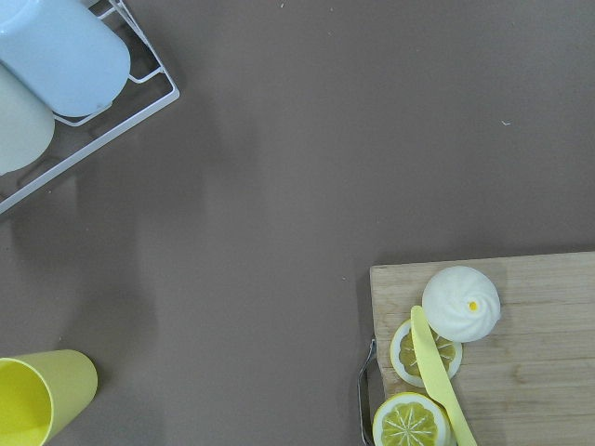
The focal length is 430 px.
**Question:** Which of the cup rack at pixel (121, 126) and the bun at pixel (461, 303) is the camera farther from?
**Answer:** Looks like the cup rack.

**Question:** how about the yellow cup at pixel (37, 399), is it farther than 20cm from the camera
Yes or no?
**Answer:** Yes.

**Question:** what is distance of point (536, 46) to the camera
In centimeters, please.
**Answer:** 38.9cm, roughly.

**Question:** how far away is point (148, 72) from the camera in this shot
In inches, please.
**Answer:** About 16.2in from the camera.

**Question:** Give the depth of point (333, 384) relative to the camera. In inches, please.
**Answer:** Estimated at 14.8in.

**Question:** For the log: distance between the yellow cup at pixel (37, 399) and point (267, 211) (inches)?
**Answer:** They're about 10.2in apart.

